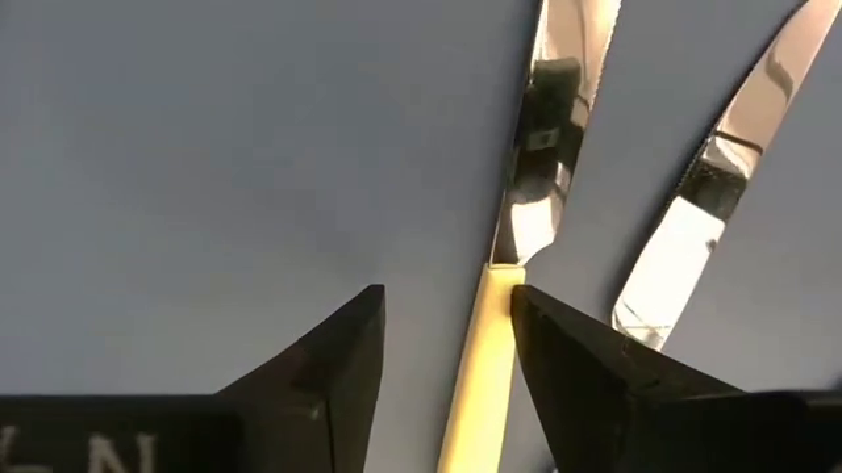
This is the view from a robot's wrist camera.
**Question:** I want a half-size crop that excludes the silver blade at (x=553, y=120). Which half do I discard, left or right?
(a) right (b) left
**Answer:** a

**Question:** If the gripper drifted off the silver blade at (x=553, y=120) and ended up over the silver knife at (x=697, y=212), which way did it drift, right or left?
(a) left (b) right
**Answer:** b

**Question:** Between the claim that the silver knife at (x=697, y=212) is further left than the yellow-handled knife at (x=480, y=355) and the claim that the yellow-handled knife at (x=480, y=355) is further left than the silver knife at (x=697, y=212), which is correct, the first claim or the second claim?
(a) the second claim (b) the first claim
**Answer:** a

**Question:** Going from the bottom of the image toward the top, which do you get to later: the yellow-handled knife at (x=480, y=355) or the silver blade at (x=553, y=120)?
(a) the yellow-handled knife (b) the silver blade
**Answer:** b

